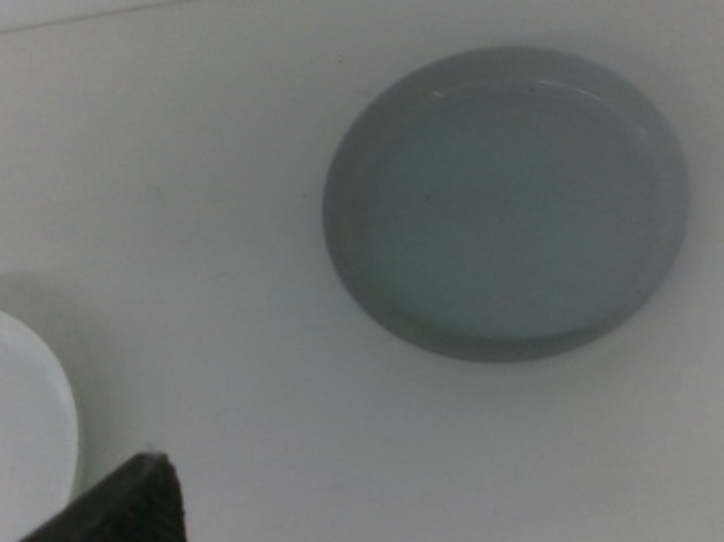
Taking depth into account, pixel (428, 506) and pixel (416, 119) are 21.4 centimeters apart.
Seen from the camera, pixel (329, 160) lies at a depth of 52.9 centimeters.
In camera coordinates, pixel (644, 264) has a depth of 45.5 centimeters.
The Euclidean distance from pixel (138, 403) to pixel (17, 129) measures 20.6 centimeters.
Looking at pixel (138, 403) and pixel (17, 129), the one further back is pixel (17, 129).
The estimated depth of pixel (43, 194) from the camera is 54.8 centimeters.
